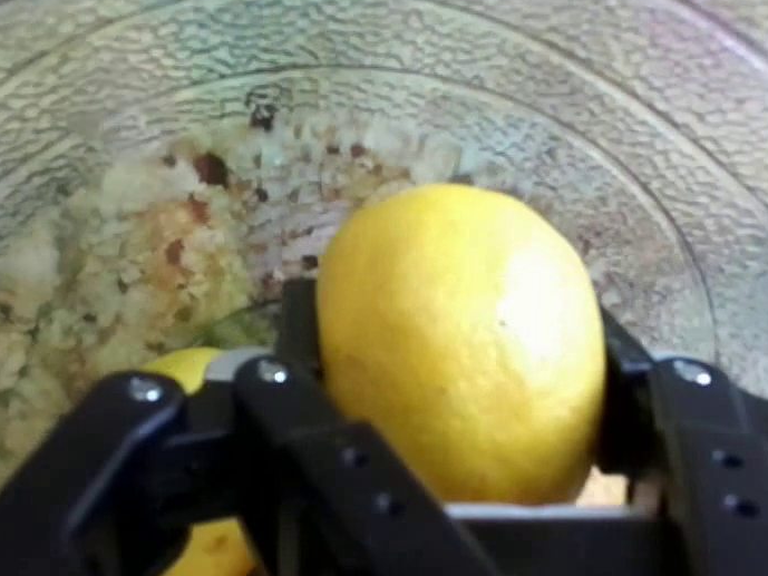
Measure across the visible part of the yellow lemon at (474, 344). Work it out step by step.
Physical size ≈ 4.8 cm
Endpoints: (320, 344), (604, 344)
Size in pixels = 604 - 320 = 284 px
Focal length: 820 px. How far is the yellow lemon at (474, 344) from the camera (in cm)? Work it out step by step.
Distance = focal length · physical size / size in pixels = 820 · 4.8 / 284 = 13.9 cm
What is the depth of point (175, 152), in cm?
22.9
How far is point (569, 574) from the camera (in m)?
0.087
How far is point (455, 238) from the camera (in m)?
0.136
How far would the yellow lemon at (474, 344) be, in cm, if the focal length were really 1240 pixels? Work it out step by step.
Distance = focal length · physical size / size in pixels = 1240 · 4.8 / 284 = 21.0 cm
